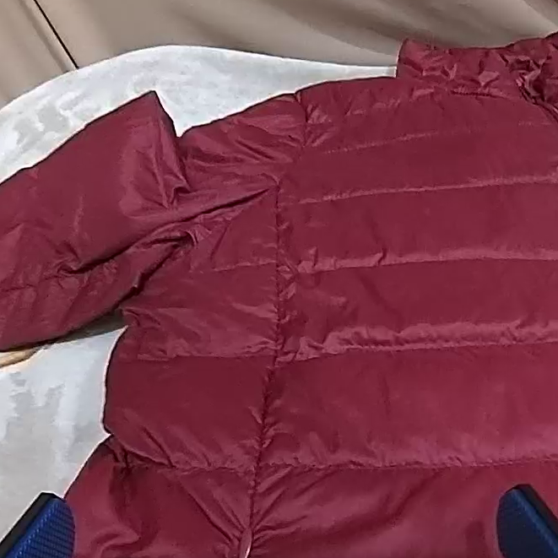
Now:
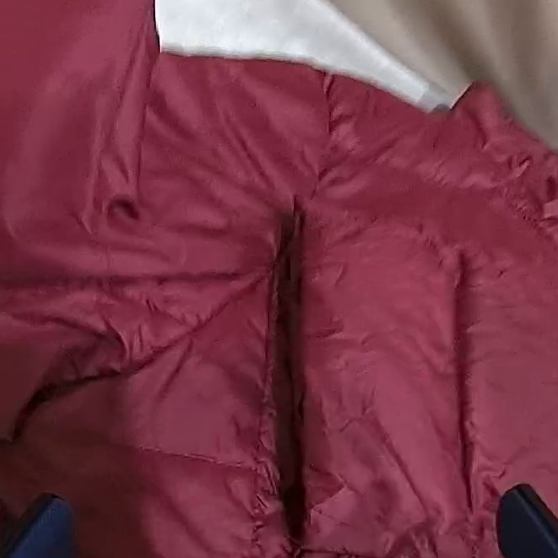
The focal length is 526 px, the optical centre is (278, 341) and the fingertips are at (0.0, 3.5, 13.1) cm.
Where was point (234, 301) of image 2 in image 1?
[255, 205]
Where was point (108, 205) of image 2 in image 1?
[173, 192]
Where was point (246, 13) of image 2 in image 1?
[238, 90]
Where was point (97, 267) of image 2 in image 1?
[174, 216]
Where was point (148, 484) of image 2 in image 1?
[211, 281]
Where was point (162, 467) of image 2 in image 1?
[220, 276]
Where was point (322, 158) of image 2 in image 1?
[304, 133]
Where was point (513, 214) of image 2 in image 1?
[455, 96]
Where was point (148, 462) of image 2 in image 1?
[212, 276]
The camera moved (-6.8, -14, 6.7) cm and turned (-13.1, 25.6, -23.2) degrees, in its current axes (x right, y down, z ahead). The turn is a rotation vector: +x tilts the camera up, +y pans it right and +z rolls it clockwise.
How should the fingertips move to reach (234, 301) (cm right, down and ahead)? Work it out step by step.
Same point in image 1: (255, 205)
Lens distortion: small
Corrected for the turn = (255, 205) rotated by (13.1, -25.6, 23.2) degrees = (88, -7)
Parallax in y = -7 - 301 = -308 px
Pixels from centre = -7 - 341 = -348 px
Depth = (focal length * move down - pixels from centre * move ahead) / parallax = (526 * (-14) - (-348) * 6.7) / (-308) = (-7364 - (-2331.6)) / (-308) = -5032.4 / (-308) = 16.3 cm
Right of the camera = (x - centre x) * depth / focal length = (234 - 278) * 16.3 / 526 = -1.4 cm
Down from the camera = (y - centre y) * depth / focal length = (301 - 341) * 16.3 / 526 = -1.2 cm
Offset = (right, down, depth) - fingertips = (-1.4, -1.2, 16.3) - (0.0, 3.5, 13.1) = (-1.4, -4.7, 3.2) cm
Between the fingers? no
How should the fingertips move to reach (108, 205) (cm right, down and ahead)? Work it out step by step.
Same point in image 1: (173, 192)
Lens distortion: large, but it has little effect on this depth
Corrected for the turn = (173, 192) rotated by (13.1, -25.6, 23.2) degrees = (-13, -93)
Parallax in y = -93 - 205 = -298 px
Pixels from centre = -93 - 341 = -434 px
Depth = (focal length * move down - pixels from centre * move ahead) / parallax = (526 * (-14) - (-434) * 6.7) / (-298) = (-7364 - (-2907.8)) / (-298) = -4456.2 / (-298) = 15.0 cm
Right of the camera: about -5.1 cm
Down from the camera: about -4.1 cm
Offset = (right, down, depth) - fingertips = (-5.1, -4.1, 15.0) - (0.0, 3.5, 13.1) = (-5.1, -7.6, 1.9) cm
Between the fingers? no
